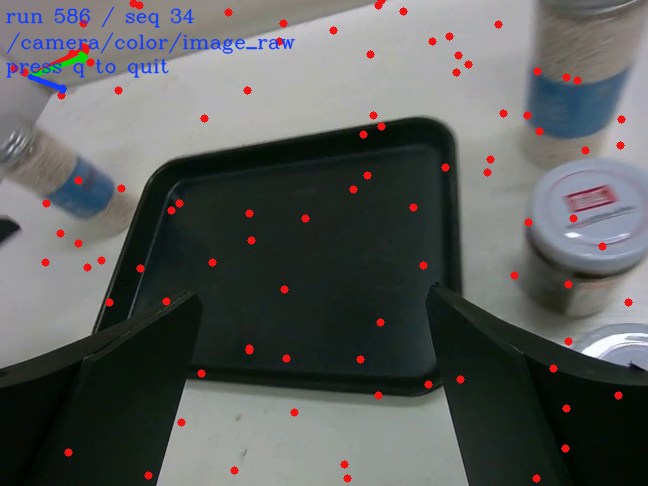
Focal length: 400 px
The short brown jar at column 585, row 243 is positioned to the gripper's right.
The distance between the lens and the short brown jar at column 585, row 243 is 19 centimeters.
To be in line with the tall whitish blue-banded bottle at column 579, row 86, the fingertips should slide 16 centimeters right.
